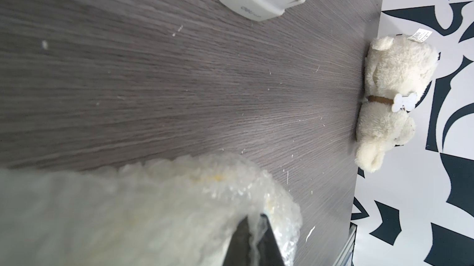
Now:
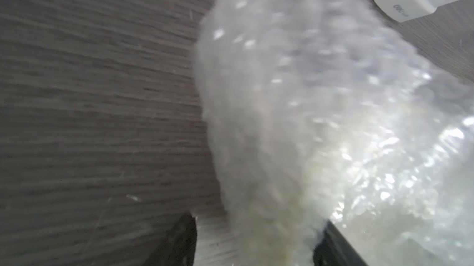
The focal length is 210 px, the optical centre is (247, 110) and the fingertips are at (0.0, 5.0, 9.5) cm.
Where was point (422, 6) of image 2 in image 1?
[267, 9]
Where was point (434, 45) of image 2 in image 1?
[304, 38]
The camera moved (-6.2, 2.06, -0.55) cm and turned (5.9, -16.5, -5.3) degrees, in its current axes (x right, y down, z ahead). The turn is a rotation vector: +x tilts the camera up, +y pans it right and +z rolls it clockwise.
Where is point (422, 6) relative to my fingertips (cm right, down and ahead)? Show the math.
In image 1: (267, 9)
Lens distortion: small
Corrected for the turn = (267, 9) rotated by (-5.9, 16.5, 5.3) degrees = (338, 33)
Disparity in x = 338 - 422 = -84 px
Pixels from centre = 338 - 247 = 91 px
Depth = (focal length * move right - pixels from centre * move ahead) / disparity = (210 * (-6.2) - 91 * (-0.55)) / (-84) = (-1302 - (-50.05)) / (-84) = -1251.95 / (-84) = 14.9 cm
Right of the camera: about 12.5 cm
Down from the camera: about -7.0 cm
Offset = (right, down, depth) - fingertips = (12.5, -7.0, 14.9) - (0.0, 5.0, 9.5) = (12.5, -12.0, 5.4) cm
Would the fingertips close on that exact spot? no
